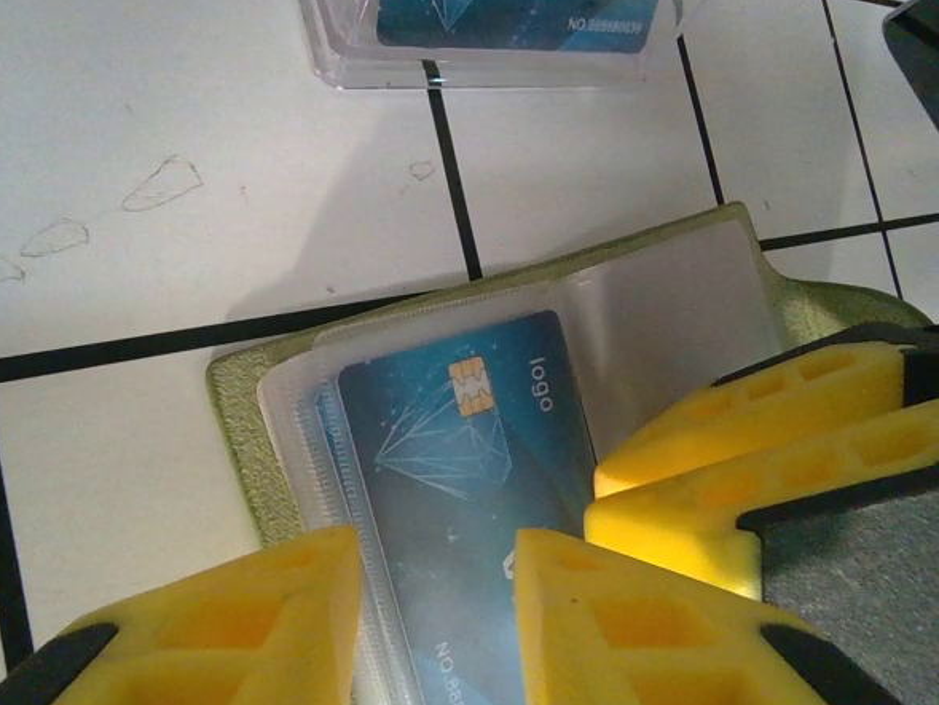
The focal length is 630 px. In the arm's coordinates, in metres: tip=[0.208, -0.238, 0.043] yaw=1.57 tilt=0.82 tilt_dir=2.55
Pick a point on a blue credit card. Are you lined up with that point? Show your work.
Blue credit card: pixel (469, 436)
Spot straight below the gripper: (364, 539)
Error right in the image ≈ 0.021 m
Error up in the image ≈ 0.019 m
Image right, in the arm's axes = (cos(yaw), sin(yaw)) = (cos(1.57), sin(1.57)) = (0.001, 1.000)
Image up, in the arm's axes = (-sin(yaw), cos(yaw)) = (-1.000, 0.001)
Move = error right × image right + error up × image up = 0.021 × (0.001, 1.000) + 0.019 × (-1.000, 0.001) = (-0.019, 0.021) m
Target = tip + move = (0.208, -0.238) + (-0.019, 0.021) = (0.189, -0.217) m
Distance to move = √((-0.019)² + 0.021²) = 0.028 m
Lined up (within 0.02 m)? 0.028 ≥ 0.02, so no
